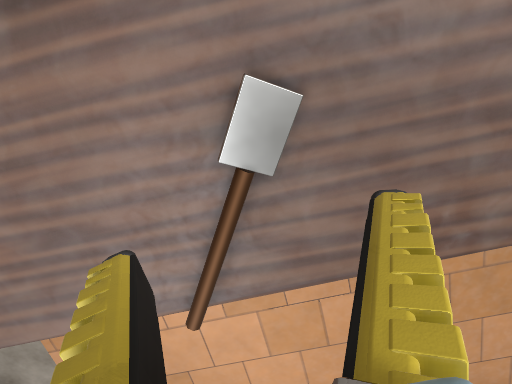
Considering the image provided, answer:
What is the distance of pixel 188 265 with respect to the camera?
41.2 centimetres

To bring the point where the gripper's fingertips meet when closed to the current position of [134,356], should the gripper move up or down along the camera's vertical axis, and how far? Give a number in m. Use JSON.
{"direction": "down", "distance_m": 0.017}

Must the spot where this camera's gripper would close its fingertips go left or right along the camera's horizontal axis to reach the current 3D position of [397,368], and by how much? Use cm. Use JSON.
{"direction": "right", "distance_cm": 2.7}

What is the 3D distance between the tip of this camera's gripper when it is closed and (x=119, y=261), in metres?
0.059

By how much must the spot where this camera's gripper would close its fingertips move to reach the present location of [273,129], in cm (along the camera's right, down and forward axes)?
(2.0, -9.6, 19.4)

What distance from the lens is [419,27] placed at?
308 mm

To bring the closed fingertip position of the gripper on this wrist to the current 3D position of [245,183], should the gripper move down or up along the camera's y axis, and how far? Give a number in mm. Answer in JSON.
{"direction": "up", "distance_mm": 36}

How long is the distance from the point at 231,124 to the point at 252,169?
2.30 inches

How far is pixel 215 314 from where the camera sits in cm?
142.1

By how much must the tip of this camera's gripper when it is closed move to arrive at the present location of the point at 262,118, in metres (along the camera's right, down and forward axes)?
(0.008, -0.107, 0.187)

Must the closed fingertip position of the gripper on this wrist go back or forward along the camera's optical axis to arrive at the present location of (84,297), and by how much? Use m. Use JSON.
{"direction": "back", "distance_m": 0.032}

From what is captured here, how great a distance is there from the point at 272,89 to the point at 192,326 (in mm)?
337

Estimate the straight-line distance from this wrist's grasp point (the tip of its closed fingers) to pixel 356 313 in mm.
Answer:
70

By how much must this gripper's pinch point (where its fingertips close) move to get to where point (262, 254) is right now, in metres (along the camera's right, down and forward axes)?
(0.009, 0.060, 0.268)

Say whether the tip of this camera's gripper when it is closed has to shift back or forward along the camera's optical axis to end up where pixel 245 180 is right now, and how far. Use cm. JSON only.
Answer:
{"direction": "forward", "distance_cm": 20.5}

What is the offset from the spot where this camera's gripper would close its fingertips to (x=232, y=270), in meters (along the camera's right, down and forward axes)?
(-0.033, 0.084, 0.277)

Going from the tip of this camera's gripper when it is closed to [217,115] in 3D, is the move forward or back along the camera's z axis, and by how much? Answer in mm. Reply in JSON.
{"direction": "forward", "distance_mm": 202}

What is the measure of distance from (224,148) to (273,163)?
0.200ft

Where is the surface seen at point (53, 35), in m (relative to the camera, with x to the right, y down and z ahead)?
(-0.213, -0.165, 0.311)

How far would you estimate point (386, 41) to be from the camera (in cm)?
31.2
